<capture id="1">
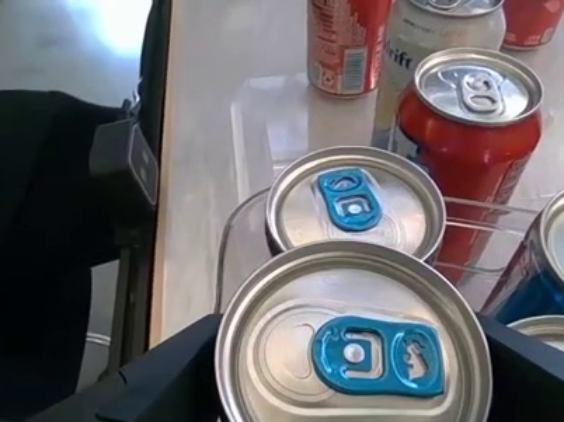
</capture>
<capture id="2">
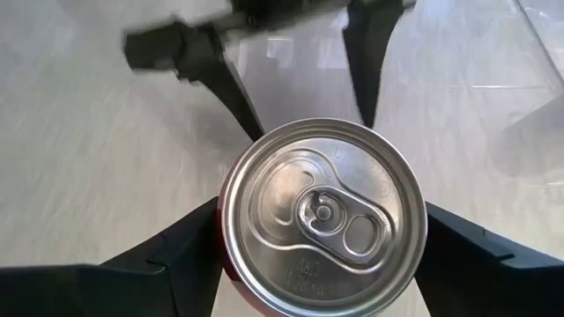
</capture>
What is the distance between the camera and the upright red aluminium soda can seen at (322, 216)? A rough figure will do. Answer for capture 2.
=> Approximately 4 in.
